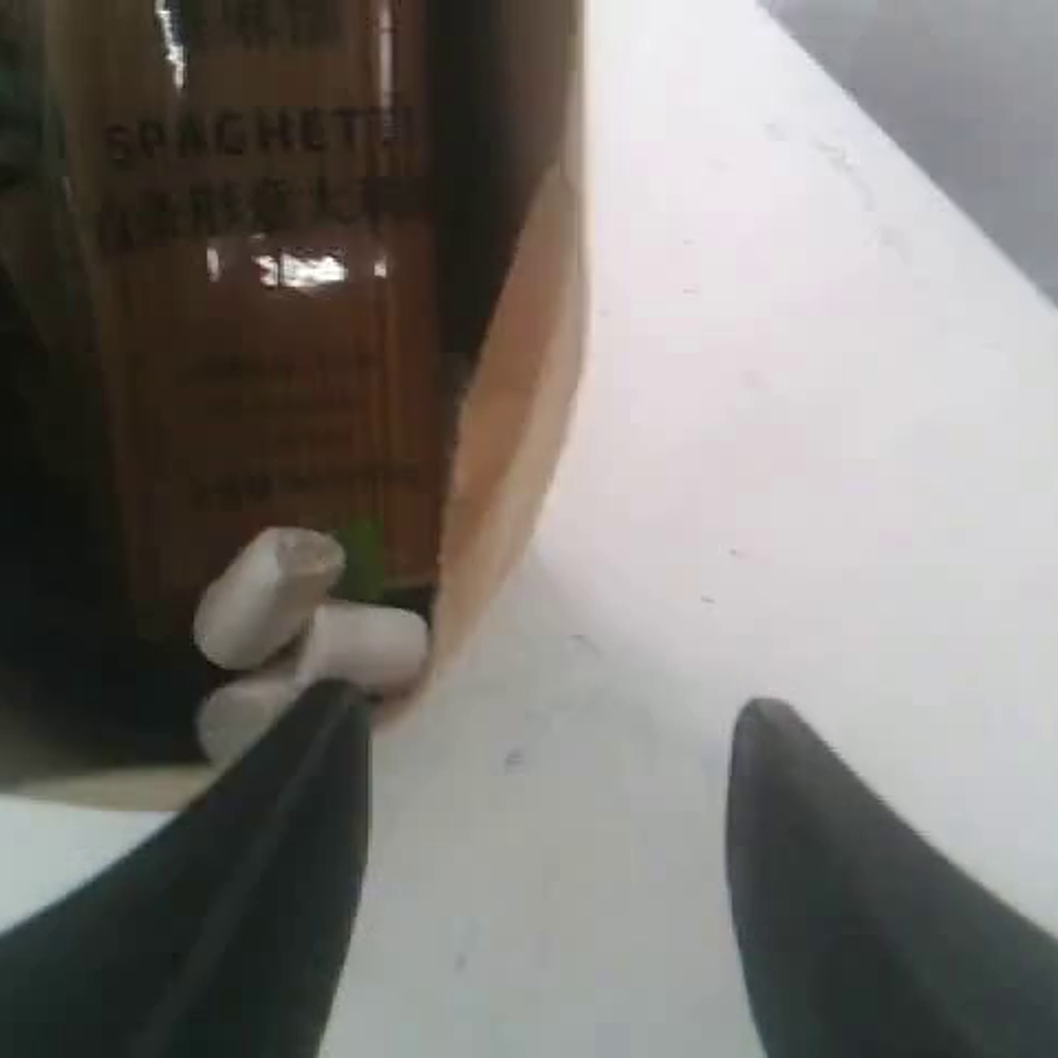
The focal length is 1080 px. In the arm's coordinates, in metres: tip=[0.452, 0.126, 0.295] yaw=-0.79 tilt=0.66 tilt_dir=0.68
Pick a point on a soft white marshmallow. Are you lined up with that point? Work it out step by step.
Soft white marshmallow: at (258, 607)
Where the gripper would land if lowered straight down: (474, 800)
Offset right in the picture ≈ -0.055 m
Offset up in the picture ≈ 0.039 m
Picture right, in the arm's axes = (cos(yaw), sin(yaw)) = (cos(-0.79), sin(-0.79)) = (0.704, -0.710)
Picture up, in the arm's axes = (-sin(yaw), cos(yaw)) = (0.710, 0.704)
Move = offset right * picture right + offset up * picture up = -0.055 * (0.704, -0.710) + 0.039 * (0.710, 0.704) = (-0.011, 0.067) m
Goal = tip + move = (0.452, 0.126) + (-0.011, 0.067) = (0.441, 0.193) m
Length of the move = sqrt((-0.011)^2 + 0.067^2) = 0.068 m
Lined up (within 0.02 m)? 0.068 >= 0.02, so no
